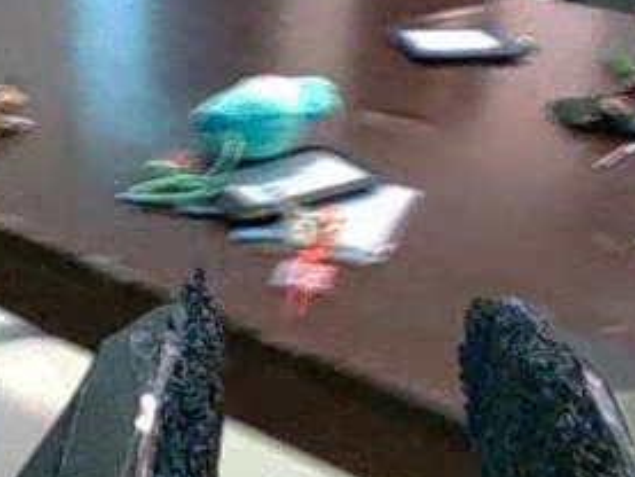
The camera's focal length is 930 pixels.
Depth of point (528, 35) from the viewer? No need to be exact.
About 82 centimeters
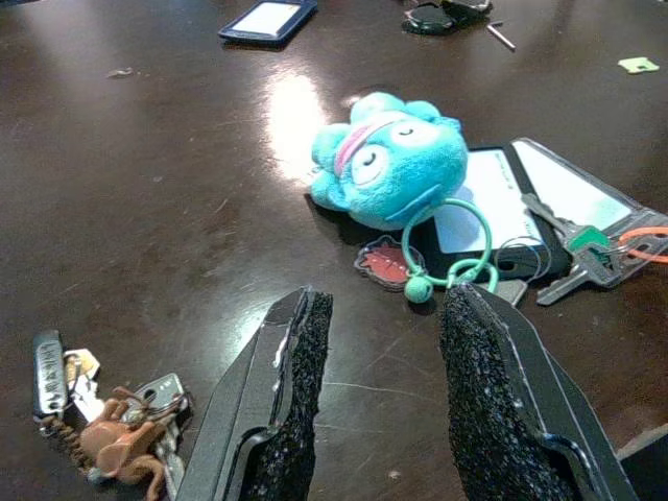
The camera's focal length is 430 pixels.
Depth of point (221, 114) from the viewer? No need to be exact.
About 32 centimeters
